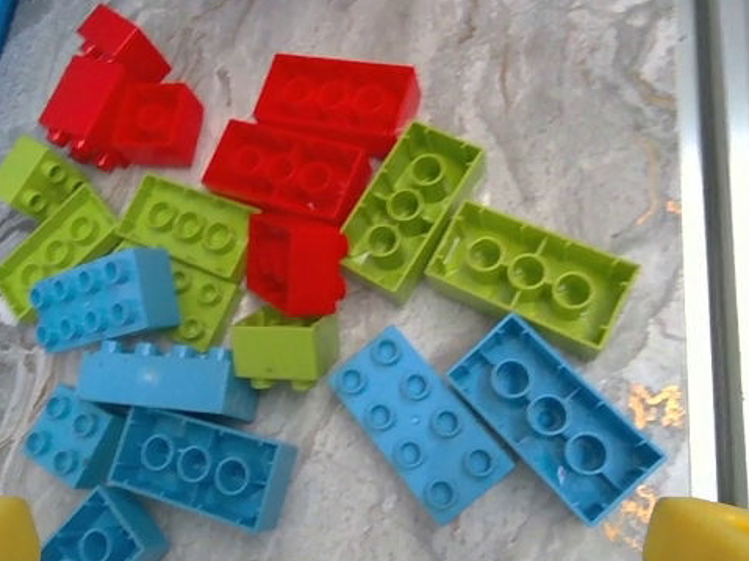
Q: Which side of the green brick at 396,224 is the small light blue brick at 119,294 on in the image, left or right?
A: left
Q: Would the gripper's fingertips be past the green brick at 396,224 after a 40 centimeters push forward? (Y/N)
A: Y
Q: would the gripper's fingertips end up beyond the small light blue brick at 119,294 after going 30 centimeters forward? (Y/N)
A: Y
